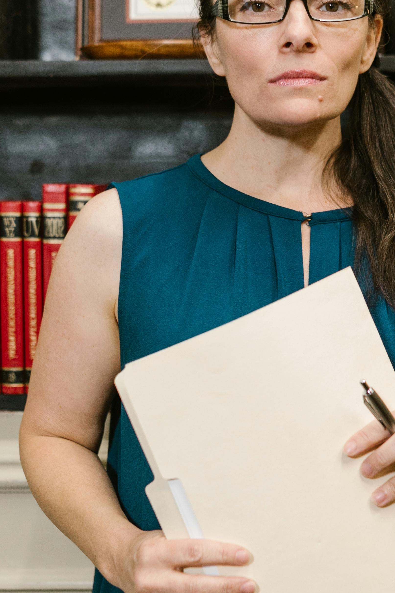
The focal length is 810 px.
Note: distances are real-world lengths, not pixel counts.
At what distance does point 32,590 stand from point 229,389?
0.85 m

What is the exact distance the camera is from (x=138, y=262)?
0.86 meters

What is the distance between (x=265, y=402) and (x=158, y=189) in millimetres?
306

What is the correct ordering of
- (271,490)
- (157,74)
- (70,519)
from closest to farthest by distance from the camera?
(271,490)
(70,519)
(157,74)

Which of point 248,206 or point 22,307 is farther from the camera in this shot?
point 22,307

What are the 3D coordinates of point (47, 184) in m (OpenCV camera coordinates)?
(-0.25, -0.19, 1.37)

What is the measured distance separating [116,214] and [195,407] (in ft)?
0.89

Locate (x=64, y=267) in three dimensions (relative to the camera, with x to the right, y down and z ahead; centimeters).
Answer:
(-14, -3, 89)

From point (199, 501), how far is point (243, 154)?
389 mm

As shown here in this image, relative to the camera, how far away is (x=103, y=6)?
54.0 inches

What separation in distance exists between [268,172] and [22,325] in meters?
0.58

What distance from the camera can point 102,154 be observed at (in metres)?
1.51

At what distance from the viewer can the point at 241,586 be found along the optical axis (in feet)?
2.33

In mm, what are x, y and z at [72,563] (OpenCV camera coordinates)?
(-204, 441, 1394)

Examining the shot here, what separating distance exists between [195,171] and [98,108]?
0.64m

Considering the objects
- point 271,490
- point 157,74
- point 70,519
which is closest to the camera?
point 271,490

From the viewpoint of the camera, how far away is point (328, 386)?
710 mm

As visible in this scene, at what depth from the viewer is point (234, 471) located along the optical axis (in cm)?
71

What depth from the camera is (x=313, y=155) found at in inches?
35.5

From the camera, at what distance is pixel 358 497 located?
719 millimetres

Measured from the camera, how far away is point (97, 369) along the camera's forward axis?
89cm

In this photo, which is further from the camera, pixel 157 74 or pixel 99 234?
pixel 157 74

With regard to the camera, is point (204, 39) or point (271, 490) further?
point (204, 39)
